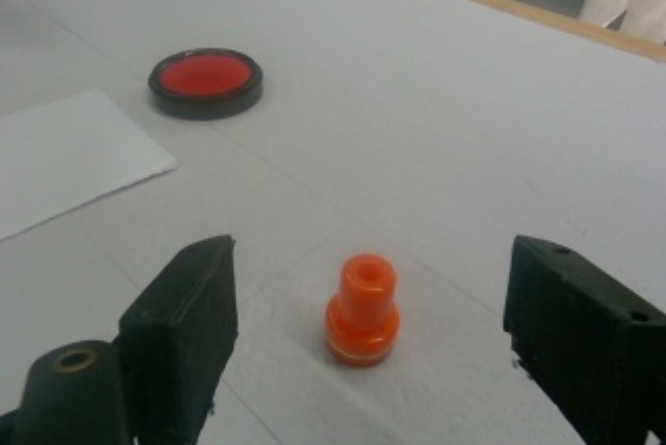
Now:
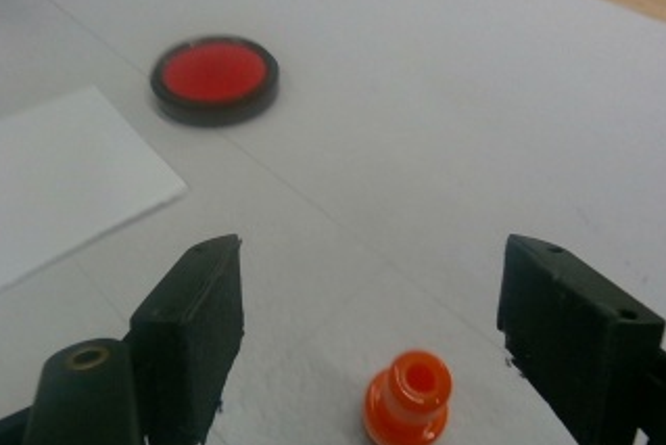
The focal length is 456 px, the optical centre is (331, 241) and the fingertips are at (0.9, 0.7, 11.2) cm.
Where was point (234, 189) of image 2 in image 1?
[221, 166]
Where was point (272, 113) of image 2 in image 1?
[257, 110]
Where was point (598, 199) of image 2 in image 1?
[544, 174]
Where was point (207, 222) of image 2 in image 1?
[196, 191]
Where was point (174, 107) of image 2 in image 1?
[169, 103]
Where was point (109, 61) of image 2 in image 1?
[112, 71]
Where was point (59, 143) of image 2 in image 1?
[64, 131]
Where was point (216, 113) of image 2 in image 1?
[206, 109]
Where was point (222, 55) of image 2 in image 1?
[213, 63]
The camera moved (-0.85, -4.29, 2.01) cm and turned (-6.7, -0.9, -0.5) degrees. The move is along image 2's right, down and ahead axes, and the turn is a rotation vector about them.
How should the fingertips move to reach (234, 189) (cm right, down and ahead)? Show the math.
In image 1: (221, 166)
Lens distortion: small
Corrected for the turn = (221, 166) rotated by (6.7, 0.9, 0.5) degrees = (227, 109)
Shift in y = 109 - 189 = -80 px
Pixels from centre = 109 - 241 = -132 px
Depth = (focal length * move down - pixels from centre * move ahead) / shift = (456 * (-4.29) - (-132) * 2.01) / (-80) = (-1956.24 - (-265.32)) / (-80) = -1690.92 / (-80) = 21.1 cm
Right of the camera = (x - centre x) * depth / focal length = (234 - 331) * 21.1 / 456 = -4.5 cm
Down from the camera = (y - centre y) * depth / focal length = (189 - 241) * 21.1 / 456 = -2.4 cm
Offset = (right, down, depth) - fingertips = (-4.5, -2.4, 21.1) - (0.9, 0.7, 11.2) = (-5.4, -3.1, 9.9) cm
Between the fingers? no
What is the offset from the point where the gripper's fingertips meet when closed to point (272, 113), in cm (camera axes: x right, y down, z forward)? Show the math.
In image 1: (257, 110)
Lens distortion: small
Corrected for the turn = (257, 110) rotated by (6.7, 0.9, 0.5) degrees = (263, 50)
Shift in y = 50 - 113 = -63 px
Pixels from centre = 50 - 241 = -191 px
Depth = (focal length * move down - pixels from centre * move ahead) / shift = (456 * (-4.29) - (-191) * 2.01) / (-63) = (-1956.24 - (-383.91)) / (-63) = -1572.33 / (-63) = 25.0 cm
Right of the camera = (x - centre x) * depth / focal length = (272 - 331) * 25.0 / 456 = -3.2 cm
Down from the camera = (y - centre y) * depth / focal length = (113 - 241) * 25.0 / 456 = -7.0 cm
Offset = (right, down, depth) - fingertips = (-3.2, -7.0, 25.0) - (0.9, 0.7, 11.2) = (-4.1, -7.7, 13.8) cm
Between the fingers? no
